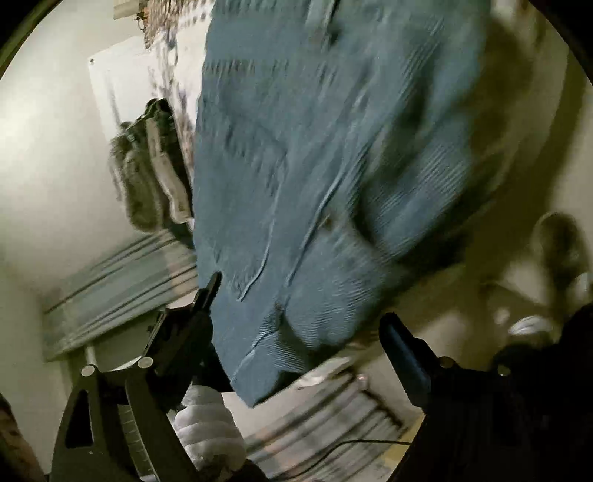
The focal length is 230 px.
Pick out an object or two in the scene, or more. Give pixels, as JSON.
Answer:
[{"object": "jeans", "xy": [326, 156]}]

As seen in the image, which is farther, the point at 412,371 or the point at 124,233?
the point at 124,233

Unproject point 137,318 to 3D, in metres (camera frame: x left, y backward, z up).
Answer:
(1.723, -2.054, -0.741)

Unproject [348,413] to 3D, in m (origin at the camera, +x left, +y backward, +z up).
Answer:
(-0.423, -1.377, -1.207)

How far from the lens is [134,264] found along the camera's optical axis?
231.7 cm

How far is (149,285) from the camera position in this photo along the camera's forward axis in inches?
85.38

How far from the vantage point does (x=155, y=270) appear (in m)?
2.282

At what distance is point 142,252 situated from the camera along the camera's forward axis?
7.945 feet

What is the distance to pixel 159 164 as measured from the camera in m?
0.527

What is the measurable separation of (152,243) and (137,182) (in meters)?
2.380

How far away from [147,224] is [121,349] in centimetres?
218.9

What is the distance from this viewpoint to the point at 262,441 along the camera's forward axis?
48.77 inches

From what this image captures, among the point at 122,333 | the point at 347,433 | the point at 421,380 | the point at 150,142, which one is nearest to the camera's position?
the point at 421,380

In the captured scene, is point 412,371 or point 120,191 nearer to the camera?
point 412,371

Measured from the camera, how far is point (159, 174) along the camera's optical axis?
0.544 metres

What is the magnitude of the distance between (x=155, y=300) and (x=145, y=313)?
8.01 inches

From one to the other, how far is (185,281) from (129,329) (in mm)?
910

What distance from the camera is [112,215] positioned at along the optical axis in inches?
83.66
